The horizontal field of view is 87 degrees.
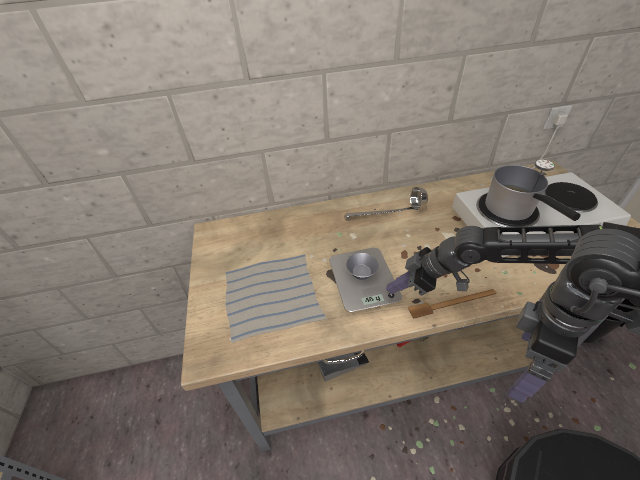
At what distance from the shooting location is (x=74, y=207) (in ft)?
3.676

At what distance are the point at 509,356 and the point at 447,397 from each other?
1.153 ft

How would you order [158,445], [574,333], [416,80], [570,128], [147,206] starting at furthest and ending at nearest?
1. [158,445]
2. [570,128]
3. [147,206]
4. [416,80]
5. [574,333]

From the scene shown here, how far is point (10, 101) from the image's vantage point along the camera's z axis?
34.67 inches

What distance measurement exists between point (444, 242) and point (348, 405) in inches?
35.80

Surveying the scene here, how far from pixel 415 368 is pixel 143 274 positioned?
4.000 ft

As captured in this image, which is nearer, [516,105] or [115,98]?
[115,98]

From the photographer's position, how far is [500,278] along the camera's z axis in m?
1.002

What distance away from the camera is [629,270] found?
0.362 meters

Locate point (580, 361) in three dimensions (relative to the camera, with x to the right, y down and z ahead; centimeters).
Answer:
(131.0, 61.1, 169.2)

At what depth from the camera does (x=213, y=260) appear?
1120 millimetres

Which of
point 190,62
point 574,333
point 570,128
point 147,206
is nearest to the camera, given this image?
point 574,333

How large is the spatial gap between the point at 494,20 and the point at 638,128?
0.940 m

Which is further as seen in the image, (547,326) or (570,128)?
(570,128)

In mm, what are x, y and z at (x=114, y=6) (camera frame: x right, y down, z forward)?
(-486, -552, 795)

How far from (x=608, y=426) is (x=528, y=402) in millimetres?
317

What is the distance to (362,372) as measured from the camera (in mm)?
1465

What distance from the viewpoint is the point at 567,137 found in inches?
53.75

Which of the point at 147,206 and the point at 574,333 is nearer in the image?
the point at 574,333

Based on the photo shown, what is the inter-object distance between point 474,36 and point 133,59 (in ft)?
3.195

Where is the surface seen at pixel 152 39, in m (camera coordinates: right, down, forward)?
(-0.425, -0.509, 0.854)

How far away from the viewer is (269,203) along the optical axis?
1.279 m

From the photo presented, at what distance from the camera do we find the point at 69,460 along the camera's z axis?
1504 millimetres
